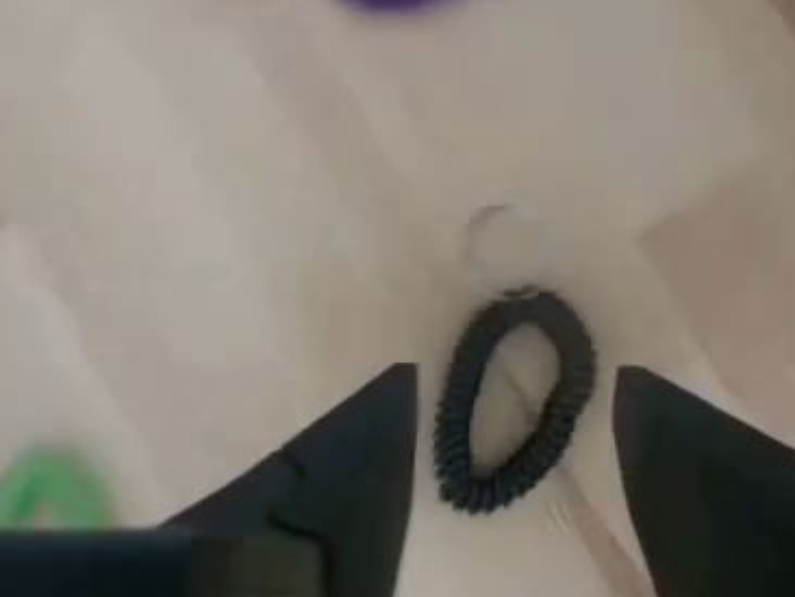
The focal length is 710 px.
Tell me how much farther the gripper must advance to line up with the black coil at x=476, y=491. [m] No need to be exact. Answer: The black coil at x=476, y=491: 0.06 m.
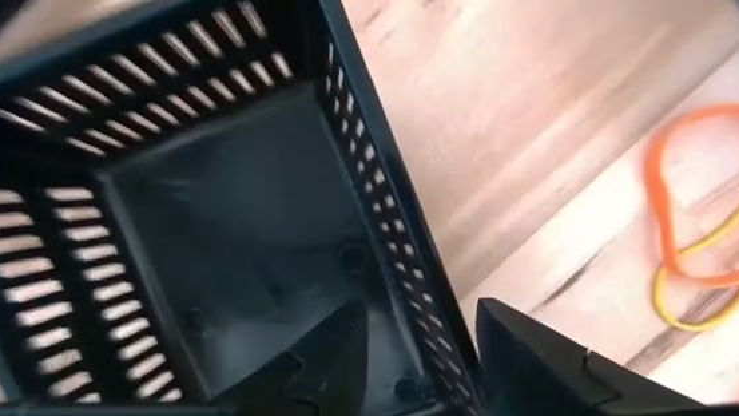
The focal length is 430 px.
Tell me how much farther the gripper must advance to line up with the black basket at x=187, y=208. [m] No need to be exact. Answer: The black basket at x=187, y=208: 0.06 m.
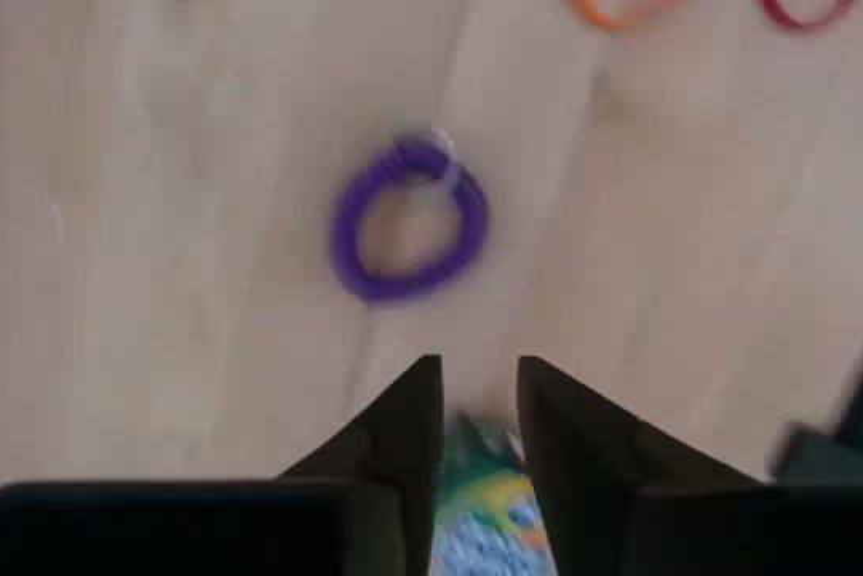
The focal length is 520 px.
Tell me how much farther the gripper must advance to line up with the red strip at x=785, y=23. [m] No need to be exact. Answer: The red strip at x=785, y=23: 0.09 m.
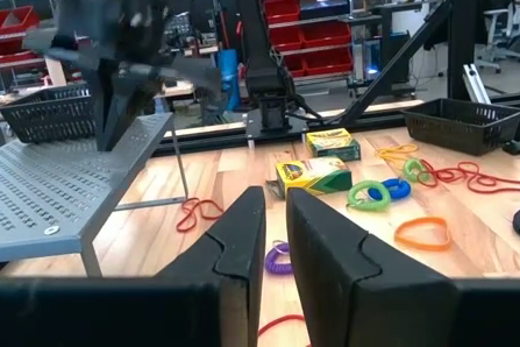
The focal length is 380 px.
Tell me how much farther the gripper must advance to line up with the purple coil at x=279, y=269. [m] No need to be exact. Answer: The purple coil at x=279, y=269: 0.22 m.
